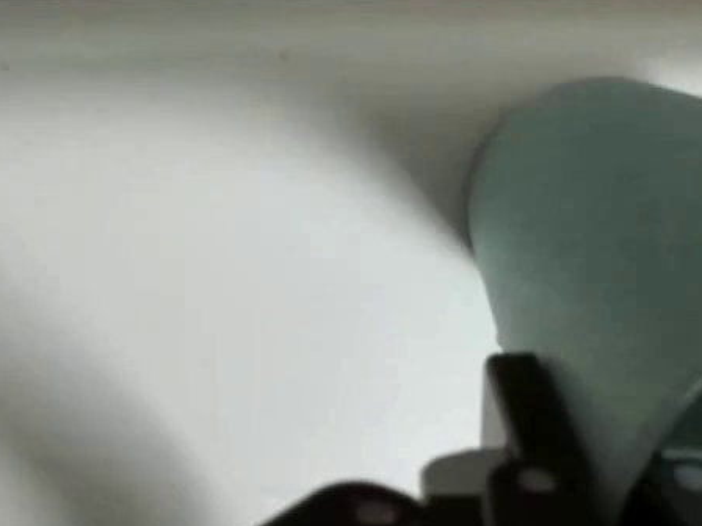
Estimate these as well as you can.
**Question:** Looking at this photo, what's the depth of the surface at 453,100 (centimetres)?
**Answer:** Looks like 25.3 centimetres.

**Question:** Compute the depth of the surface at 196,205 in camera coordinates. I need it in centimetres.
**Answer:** 24.2 centimetres from the camera.

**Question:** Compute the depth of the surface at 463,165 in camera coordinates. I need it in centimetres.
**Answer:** The camera is 25.8 centimetres from the surface at 463,165.

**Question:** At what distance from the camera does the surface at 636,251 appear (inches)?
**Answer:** That's 6.4 inches.

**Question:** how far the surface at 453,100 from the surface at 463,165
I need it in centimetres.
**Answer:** Close to 1.5 centimetres.

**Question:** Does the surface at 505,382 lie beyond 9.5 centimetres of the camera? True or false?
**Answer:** True.

